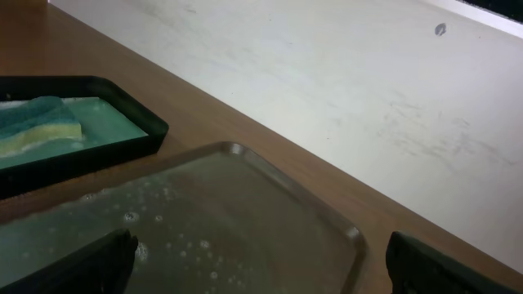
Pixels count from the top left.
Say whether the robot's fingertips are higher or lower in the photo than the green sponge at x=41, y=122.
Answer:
lower
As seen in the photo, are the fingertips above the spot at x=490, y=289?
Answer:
yes
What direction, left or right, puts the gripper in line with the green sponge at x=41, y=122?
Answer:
left
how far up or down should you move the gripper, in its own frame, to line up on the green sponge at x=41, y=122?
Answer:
down by 1.5 inches
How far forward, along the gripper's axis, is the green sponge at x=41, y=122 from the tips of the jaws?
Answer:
9.3 inches
